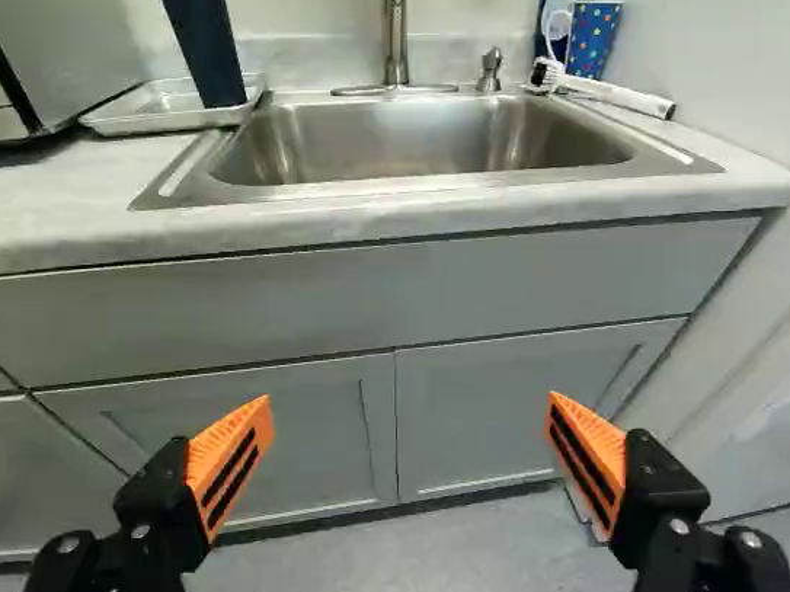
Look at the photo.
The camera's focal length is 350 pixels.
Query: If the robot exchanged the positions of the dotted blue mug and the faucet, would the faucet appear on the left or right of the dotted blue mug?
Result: right
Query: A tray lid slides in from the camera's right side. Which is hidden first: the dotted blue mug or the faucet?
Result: the dotted blue mug
